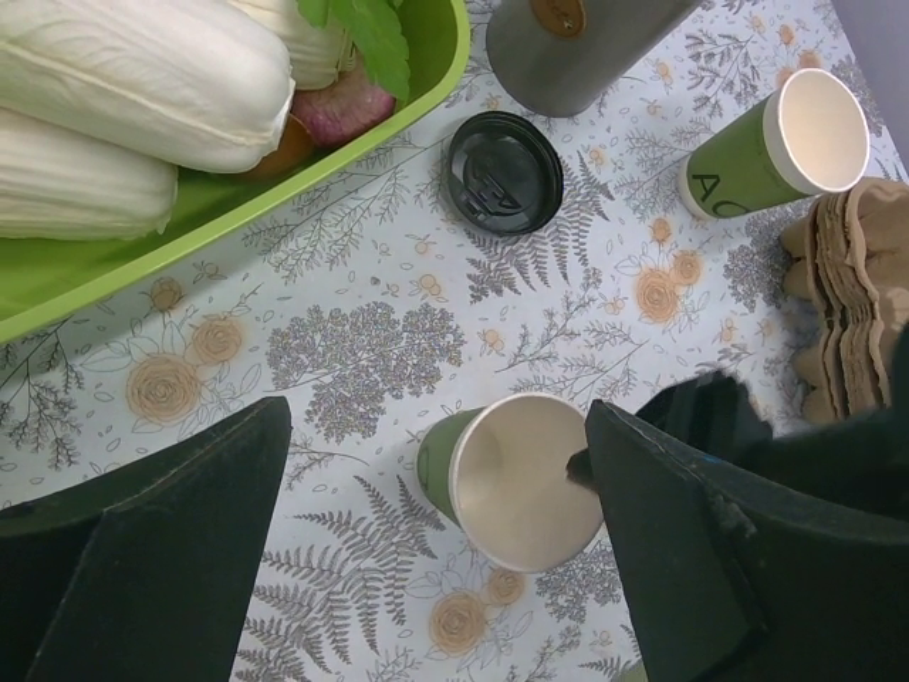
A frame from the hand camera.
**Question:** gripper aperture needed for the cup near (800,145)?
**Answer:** Side to side, the width of the cup near (800,145) is about 7.4 cm.

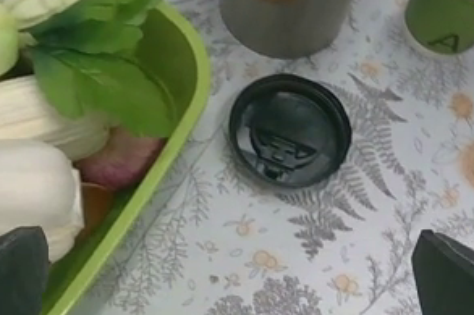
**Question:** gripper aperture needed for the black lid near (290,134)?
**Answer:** Side to side, the width of the black lid near (290,134) is about 9.0 cm.

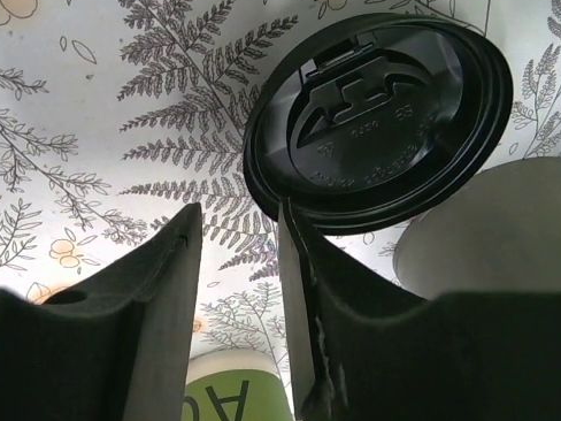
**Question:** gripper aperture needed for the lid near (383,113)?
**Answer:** Side to side, the width of the lid near (383,113) is about 9.0 cm.

